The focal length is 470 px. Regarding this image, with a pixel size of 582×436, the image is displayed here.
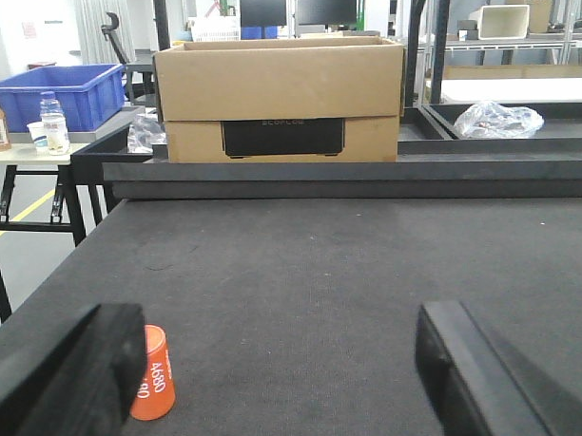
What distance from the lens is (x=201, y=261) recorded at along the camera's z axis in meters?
0.714

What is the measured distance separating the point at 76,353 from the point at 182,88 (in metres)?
0.821

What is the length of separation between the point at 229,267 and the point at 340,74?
40.4 cm

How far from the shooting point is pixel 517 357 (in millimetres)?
89

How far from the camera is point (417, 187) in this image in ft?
2.953

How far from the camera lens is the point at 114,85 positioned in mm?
1623

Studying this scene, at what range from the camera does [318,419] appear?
0.451 metres

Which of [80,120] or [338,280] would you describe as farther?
[80,120]

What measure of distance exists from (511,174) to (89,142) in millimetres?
1151

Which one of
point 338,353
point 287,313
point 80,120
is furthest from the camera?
point 80,120

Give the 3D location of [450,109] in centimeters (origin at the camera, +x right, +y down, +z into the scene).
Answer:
(56.3, -38.5, 168.0)

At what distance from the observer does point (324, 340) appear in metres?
0.550

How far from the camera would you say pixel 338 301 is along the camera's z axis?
24.34 inches

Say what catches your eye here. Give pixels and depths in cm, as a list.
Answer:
- orange cylinder [154, 377]: 42.9 cm

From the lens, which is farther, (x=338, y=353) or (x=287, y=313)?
(x=287, y=313)

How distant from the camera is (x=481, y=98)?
5.983 feet

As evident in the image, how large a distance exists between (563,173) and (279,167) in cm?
51.3

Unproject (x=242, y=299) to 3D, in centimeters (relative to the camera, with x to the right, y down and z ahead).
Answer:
(-6.3, 10.7, 62.3)
